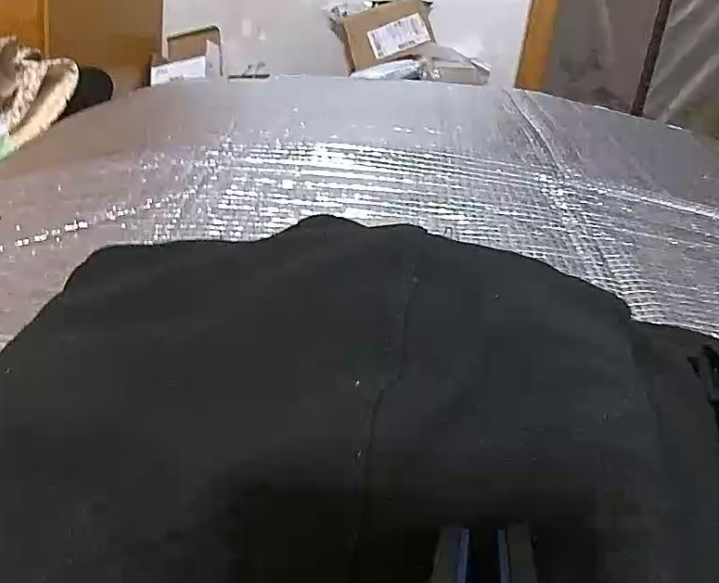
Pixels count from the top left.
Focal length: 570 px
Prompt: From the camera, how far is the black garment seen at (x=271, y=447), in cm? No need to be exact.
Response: It's 14 cm away.

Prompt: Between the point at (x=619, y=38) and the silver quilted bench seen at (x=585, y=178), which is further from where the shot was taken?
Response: The point at (x=619, y=38) is more distant.

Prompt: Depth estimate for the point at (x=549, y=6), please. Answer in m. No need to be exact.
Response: Its depth is about 1.27 m.

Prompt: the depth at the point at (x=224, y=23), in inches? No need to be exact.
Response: It's 54 in away.

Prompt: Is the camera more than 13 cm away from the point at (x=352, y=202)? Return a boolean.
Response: true

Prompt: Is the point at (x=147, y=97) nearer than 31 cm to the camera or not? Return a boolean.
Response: false

